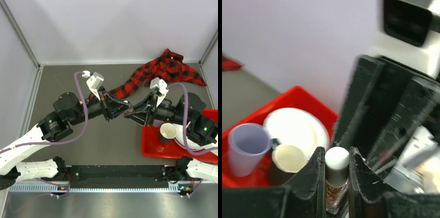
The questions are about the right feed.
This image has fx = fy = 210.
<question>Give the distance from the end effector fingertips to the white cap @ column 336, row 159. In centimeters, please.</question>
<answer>Something like 2.9 cm.</answer>
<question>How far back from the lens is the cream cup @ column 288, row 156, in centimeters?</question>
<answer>Approximately 51.5 cm.</answer>
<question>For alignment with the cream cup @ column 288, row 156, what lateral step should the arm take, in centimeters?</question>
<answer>Just about 12.5 cm to the left.</answer>
